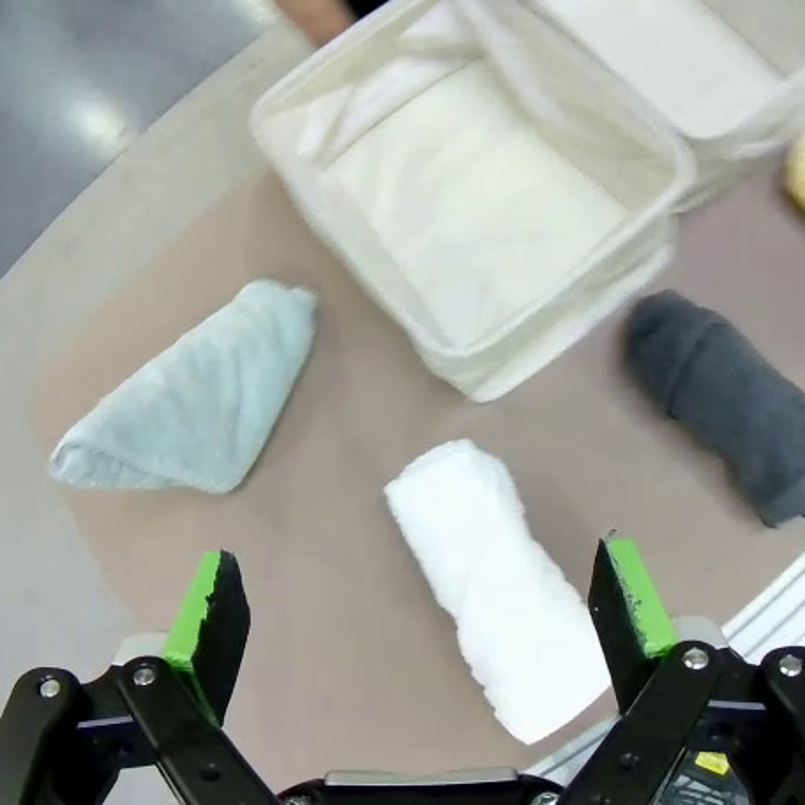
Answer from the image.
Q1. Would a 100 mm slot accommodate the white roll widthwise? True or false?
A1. true

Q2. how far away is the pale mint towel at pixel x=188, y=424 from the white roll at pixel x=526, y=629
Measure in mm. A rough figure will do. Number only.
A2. 283

